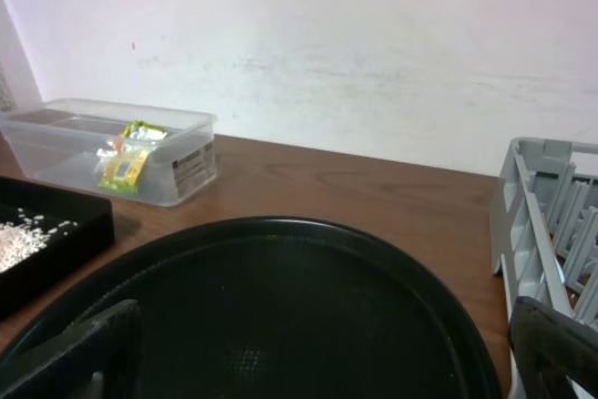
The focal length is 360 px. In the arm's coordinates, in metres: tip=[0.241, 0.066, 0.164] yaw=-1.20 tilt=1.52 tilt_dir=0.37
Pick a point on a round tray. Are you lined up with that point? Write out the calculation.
Round tray: pixel (294, 310)
Spot straight below the gripper: below the image
Error right in the image ≈ -0.034 m
Error up in the image ≈ 0.174 m
Image right, in the arm's axes = (cos(yaw), sin(yaw)) = (cos(-1.20), sin(-1.20)) = (0.362, -0.932)
Image up, in the arm's axes = (-sin(yaw), cos(yaw)) = (0.932, 0.362)
Move = error right * image right + error up * image up = -0.034 * (0.362, -0.932) + 0.174 * (0.932, 0.362) = (0.150, 0.095) m
Goal = tip + move = (0.241, 0.066) + (0.150, 0.095) = (0.391, 0.161) m
Length of the move = sqrt(0.150^2 + 0.095^2) = 0.178 m
Lined up (within 0.02 m)? 0.178 >= 0.02, so no
